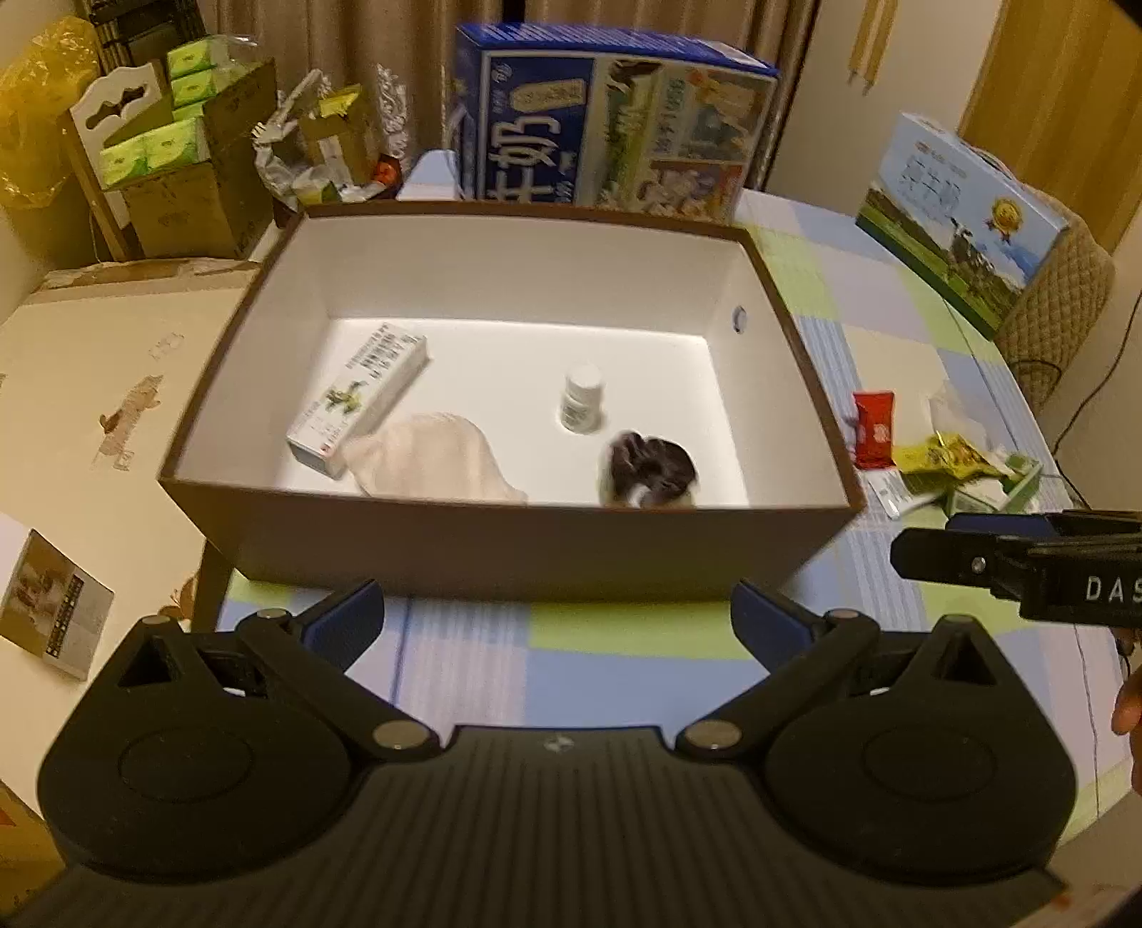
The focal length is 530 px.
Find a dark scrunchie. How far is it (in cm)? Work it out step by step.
Pixel: (649, 475)
Edges: (609, 469), (695, 469)
Span in pixels = 695 - 609 = 86 px
Actual span ≈ 5.6 cm
Depth = focal length · actual span / span in pixels = 530 · 5.6 / 86 = 34.5 cm
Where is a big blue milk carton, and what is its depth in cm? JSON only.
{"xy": [607, 121], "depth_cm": 37.9}
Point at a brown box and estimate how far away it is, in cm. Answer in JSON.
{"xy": [499, 550], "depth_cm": 24.1}
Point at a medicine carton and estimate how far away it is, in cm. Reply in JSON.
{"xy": [360, 396], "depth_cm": 34.6}
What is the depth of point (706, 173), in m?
0.45
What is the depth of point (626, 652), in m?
0.29
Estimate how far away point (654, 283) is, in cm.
40.7
